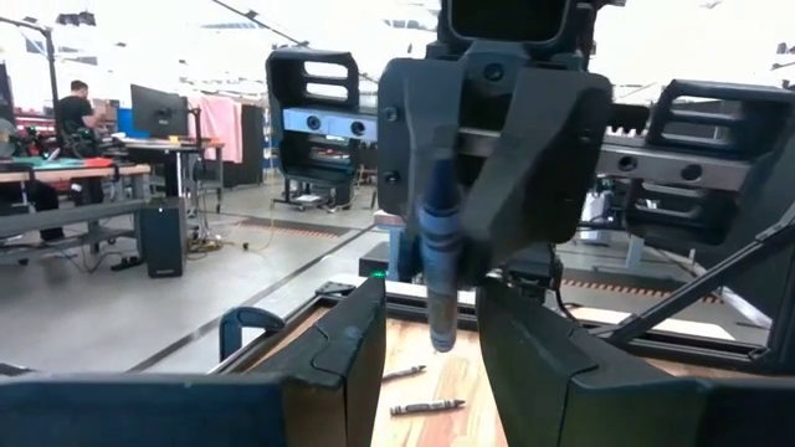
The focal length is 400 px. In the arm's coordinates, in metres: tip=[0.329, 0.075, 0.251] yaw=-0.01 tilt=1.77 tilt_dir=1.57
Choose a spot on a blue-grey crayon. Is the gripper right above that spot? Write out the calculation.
Blue-grey crayon: pixel (437, 266)
Spot straight below the gripper: (435, 328)
Gap right in the image ~ -0.003 m
Gap up in the image ~ -0.018 m (measured in the arm's xy plane; from this camera angle, the point appears above the landing spot)
Image right, in the arm's axes = (cos(yaw), sin(yaw)) = (cos(-0.01), sin(-0.01)) = (1.000, -0.010)
Image up, in the arm's axes = (-sin(yaw), cos(yaw)) = (0.010, 1.000)
Move = gap right * image right + gap up * image up = -0.003 * (1.000, -0.010) + (-0.018) * (0.010, 1.000) = (-0.003, -0.018) m
New position = tip + move = (0.329, 0.075) + (-0.003, -0.018) = (0.326, 0.057) m
Length of the move = sqrt((-0.003)**2 + (-0.018)**2) = 0.018 m
Lined up (within 0.02 m)? 0.018 < 0.02, so yes
